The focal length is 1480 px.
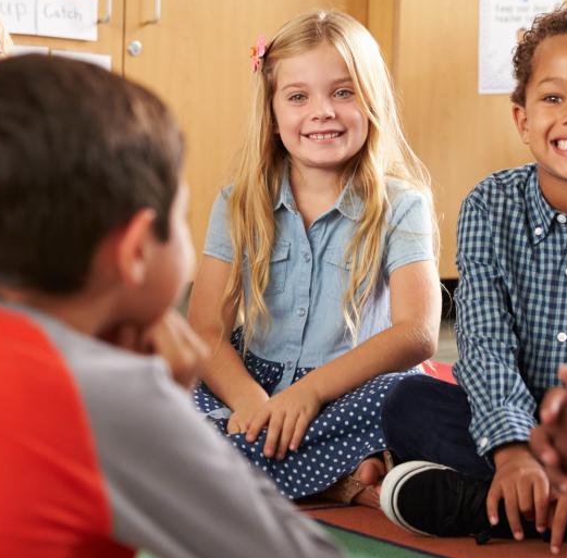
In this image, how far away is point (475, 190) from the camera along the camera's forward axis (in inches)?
77.9

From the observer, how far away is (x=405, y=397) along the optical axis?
1903 mm

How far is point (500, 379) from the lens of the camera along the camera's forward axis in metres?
1.83

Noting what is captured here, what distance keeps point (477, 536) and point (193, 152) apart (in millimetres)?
1812

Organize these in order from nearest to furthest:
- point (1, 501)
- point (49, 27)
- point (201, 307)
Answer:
point (1, 501) < point (201, 307) < point (49, 27)

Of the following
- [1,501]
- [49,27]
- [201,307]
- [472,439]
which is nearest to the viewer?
[1,501]

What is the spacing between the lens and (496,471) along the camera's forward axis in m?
1.79

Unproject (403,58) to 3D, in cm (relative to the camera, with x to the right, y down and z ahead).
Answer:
(29, -53, 355)

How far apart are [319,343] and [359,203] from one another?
0.21 m

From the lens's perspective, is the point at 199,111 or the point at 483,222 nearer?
the point at 483,222

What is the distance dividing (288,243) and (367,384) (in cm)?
27

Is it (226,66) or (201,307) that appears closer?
(201,307)

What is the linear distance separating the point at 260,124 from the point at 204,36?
1.29 meters

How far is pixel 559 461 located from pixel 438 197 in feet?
7.78

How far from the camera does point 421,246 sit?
2.12 metres

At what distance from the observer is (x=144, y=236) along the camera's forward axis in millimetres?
904

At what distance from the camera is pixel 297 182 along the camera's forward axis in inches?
88.0

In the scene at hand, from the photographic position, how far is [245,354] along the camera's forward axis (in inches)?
87.4

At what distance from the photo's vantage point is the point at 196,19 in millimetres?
3454

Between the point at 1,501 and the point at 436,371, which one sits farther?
the point at 436,371

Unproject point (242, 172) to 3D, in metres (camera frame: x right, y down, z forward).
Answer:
(-0.06, -0.16, 2.24)

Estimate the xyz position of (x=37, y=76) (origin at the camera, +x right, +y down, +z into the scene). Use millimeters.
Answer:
(-150, -123, 892)

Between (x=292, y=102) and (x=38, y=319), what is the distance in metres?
1.36
